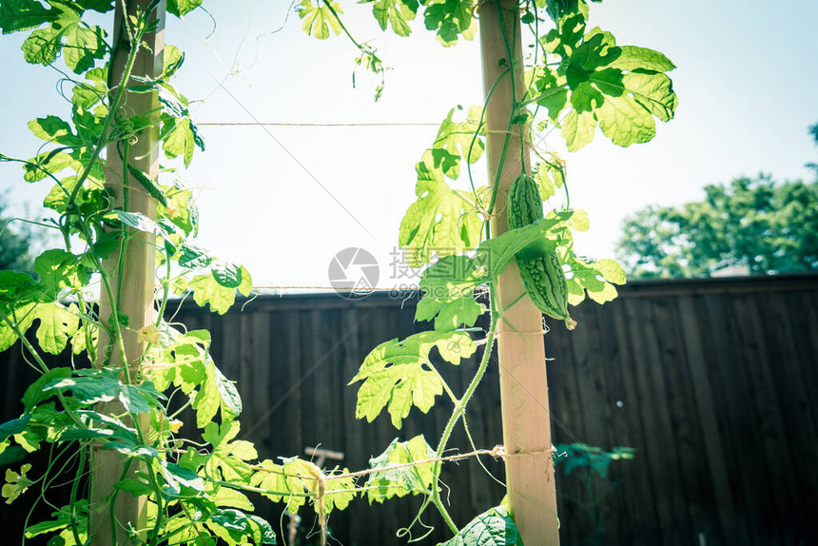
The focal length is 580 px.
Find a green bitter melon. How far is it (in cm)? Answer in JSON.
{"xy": [543, 265], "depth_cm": 55.9}
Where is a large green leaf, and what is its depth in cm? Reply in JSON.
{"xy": [604, 86], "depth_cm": 58.7}
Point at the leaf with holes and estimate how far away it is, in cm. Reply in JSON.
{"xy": [406, 374], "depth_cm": 69.3}
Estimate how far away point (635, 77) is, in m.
0.614
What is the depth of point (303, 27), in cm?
83.3
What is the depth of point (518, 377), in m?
0.594
